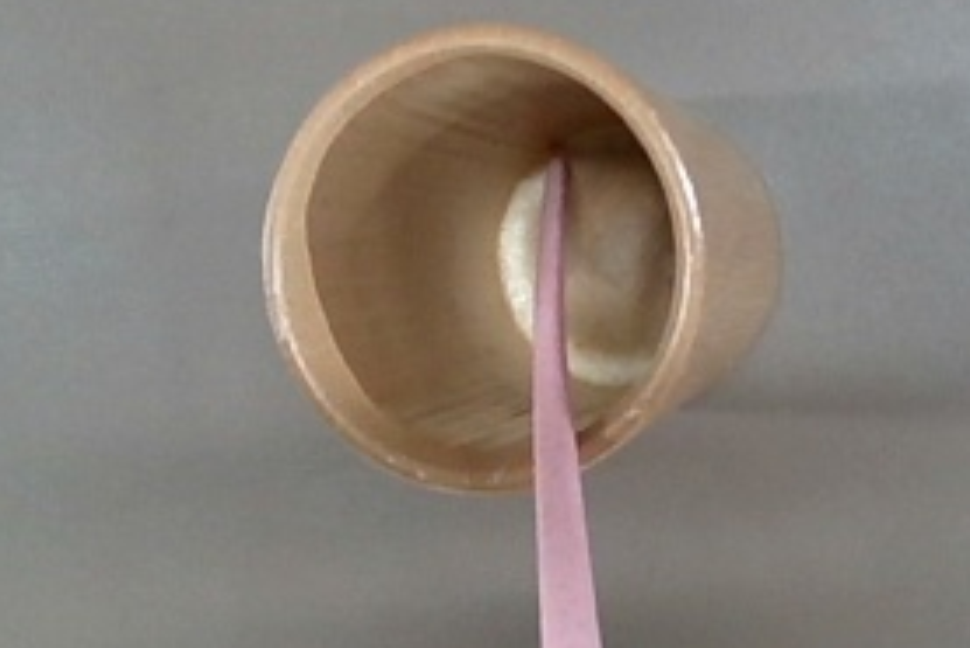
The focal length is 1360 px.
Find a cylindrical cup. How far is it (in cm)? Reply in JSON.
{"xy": [397, 232], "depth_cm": 29.7}
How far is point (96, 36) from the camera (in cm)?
38.7
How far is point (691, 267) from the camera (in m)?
0.25
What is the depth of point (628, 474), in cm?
35.9
